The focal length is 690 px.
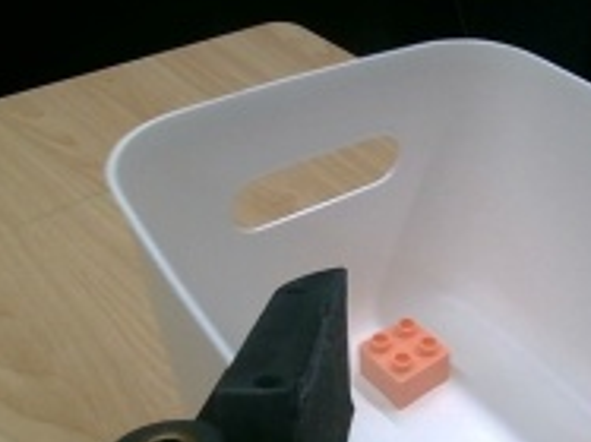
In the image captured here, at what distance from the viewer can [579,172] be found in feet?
0.895

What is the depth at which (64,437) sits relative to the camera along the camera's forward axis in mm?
323

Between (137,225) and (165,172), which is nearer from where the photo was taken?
(137,225)

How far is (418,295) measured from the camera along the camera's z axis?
356 millimetres

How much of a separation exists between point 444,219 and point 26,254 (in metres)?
0.238

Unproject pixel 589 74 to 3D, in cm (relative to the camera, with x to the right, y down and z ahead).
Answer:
(66.8, -34.1, 150.2)

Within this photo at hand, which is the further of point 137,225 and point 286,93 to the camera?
point 286,93

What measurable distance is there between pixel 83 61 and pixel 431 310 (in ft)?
3.185

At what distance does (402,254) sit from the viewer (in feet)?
1.129

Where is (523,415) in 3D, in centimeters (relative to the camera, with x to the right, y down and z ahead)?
(10.6, 9.1, 30.6)

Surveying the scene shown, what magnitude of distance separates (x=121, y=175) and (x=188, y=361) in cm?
6.0

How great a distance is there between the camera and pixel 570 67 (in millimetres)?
1517

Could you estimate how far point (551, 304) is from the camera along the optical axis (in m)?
0.313

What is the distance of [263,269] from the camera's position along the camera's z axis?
0.983ft

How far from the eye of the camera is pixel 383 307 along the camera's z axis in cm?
35.3

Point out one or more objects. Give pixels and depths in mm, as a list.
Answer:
- bin (241, 115): 259 mm
- salmon brick (402, 361): 310 mm

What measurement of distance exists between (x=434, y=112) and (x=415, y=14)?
1313 millimetres

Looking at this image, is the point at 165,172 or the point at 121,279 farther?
the point at 121,279
